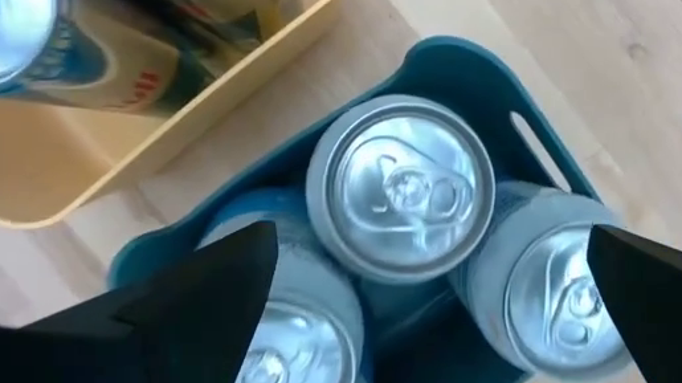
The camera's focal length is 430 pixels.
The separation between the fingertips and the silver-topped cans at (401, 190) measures 0.028 m.
